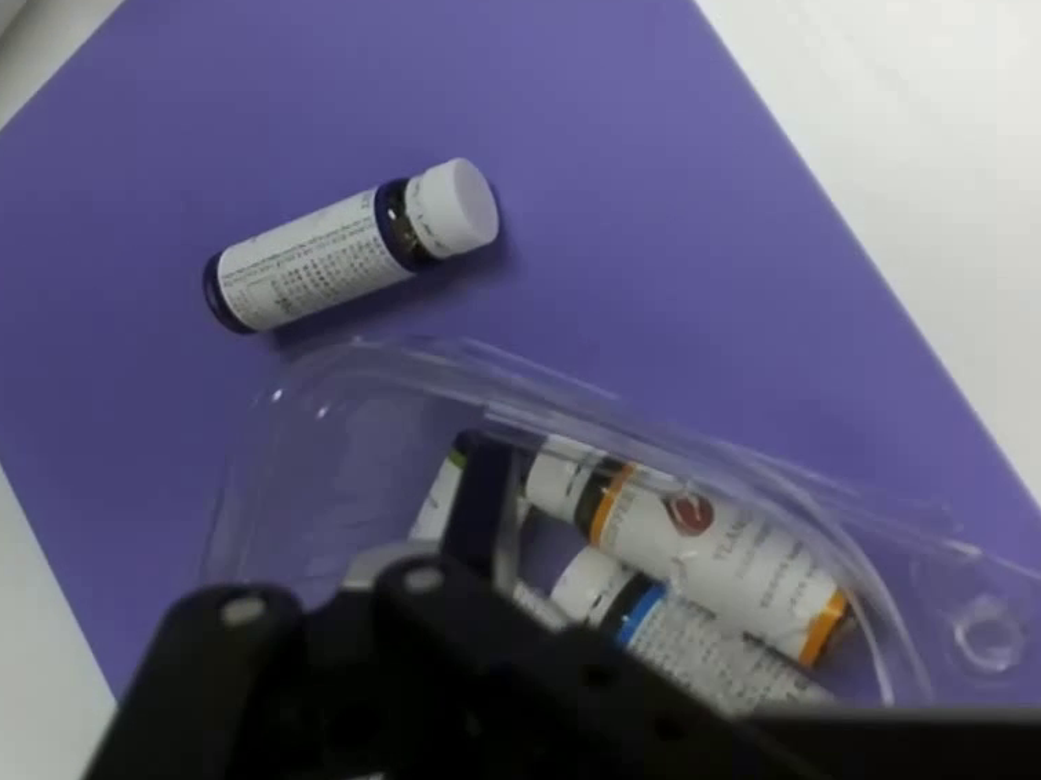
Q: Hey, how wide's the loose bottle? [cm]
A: 2.5 cm
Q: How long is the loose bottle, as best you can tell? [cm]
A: 8.3 cm
